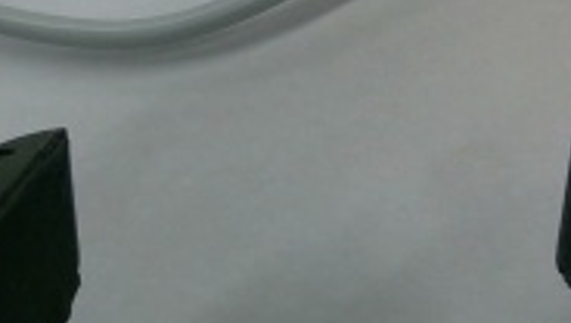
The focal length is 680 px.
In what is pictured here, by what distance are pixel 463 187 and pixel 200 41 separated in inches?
2.85

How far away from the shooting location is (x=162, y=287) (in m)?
0.140

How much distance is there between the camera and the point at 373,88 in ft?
0.520

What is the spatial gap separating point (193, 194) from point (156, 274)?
0.063ft

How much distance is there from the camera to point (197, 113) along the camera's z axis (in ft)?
0.519

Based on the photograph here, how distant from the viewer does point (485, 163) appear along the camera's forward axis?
5.84 inches

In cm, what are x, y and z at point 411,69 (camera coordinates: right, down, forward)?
(3.0, -2.2, 16.0)

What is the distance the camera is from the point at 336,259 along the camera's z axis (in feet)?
0.461

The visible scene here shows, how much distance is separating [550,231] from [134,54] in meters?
0.104

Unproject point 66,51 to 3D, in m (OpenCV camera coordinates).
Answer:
(-0.056, -0.028, 0.168)

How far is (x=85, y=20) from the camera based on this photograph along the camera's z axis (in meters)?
0.172

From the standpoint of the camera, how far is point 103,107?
16.0cm

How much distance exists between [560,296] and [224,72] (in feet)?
0.289

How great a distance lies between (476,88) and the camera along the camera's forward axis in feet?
0.515

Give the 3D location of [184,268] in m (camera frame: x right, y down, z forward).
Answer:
(-0.021, 0.022, 0.142)

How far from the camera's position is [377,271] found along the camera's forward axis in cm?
13.9
